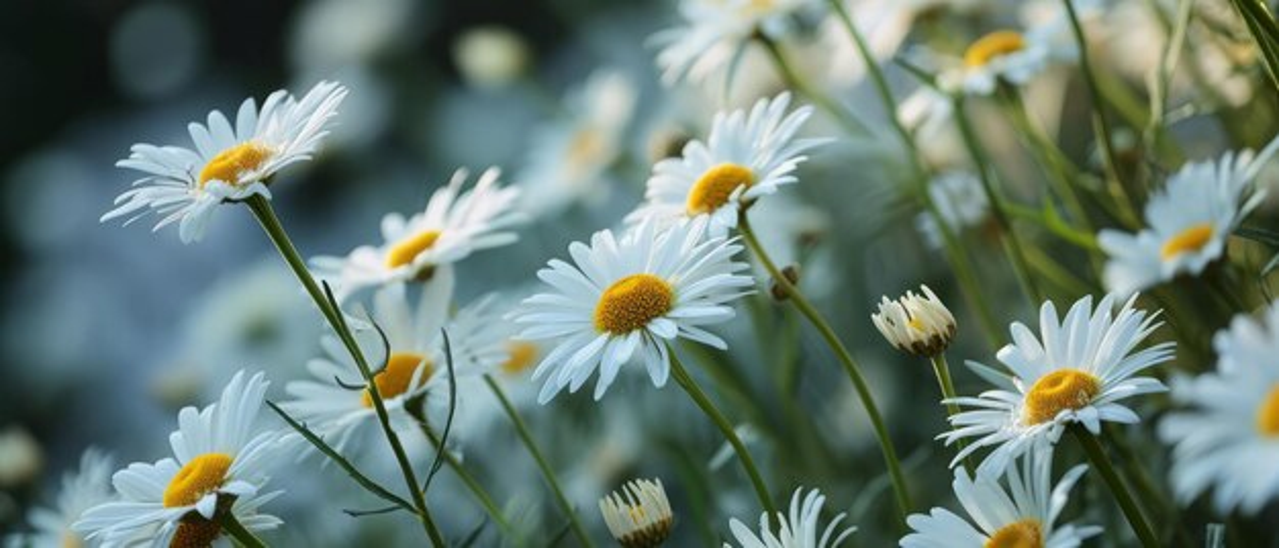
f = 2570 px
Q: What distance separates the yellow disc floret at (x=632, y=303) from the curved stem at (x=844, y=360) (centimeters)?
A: 4.0
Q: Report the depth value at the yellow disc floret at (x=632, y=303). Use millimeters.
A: 468
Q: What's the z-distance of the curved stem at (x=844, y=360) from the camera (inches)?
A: 18.2
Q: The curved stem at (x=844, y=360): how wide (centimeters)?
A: 0.2
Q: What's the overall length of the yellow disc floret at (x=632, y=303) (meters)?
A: 0.015
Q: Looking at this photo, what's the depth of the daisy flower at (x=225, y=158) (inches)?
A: 18.9
